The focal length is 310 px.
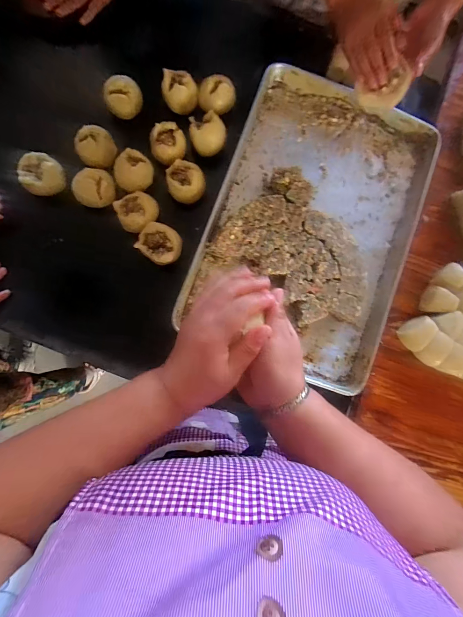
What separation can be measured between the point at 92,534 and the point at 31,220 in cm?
62.5

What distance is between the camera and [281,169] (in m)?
0.627

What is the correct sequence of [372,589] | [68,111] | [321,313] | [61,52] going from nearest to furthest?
[372,589]
[321,313]
[61,52]
[68,111]

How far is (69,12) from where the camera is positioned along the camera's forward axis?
63.5 centimetres

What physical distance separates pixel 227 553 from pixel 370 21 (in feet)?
2.482

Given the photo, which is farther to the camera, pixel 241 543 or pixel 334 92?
pixel 334 92

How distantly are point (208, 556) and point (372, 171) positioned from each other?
76.4 centimetres

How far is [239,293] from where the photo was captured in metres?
0.304

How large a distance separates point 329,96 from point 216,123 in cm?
26.4

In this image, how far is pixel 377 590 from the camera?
175 mm

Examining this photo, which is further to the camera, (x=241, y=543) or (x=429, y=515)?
(x=429, y=515)

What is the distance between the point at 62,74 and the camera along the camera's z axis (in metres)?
0.731

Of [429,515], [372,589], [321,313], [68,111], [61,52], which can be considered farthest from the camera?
[68,111]

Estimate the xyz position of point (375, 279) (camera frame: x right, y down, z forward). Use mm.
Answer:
(318, -64, 674)

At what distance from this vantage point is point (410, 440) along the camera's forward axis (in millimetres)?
623

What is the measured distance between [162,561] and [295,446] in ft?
0.536

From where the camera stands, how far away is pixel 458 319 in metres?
0.589

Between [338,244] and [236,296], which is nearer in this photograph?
[236,296]

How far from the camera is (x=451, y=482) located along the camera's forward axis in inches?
24.67

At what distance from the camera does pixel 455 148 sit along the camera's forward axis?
69.5 cm

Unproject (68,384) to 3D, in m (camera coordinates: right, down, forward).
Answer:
(-0.544, 0.256, 1.025)

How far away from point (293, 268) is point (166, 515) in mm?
487

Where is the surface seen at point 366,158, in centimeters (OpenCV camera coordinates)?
(30.6, -34.0, 69.4)
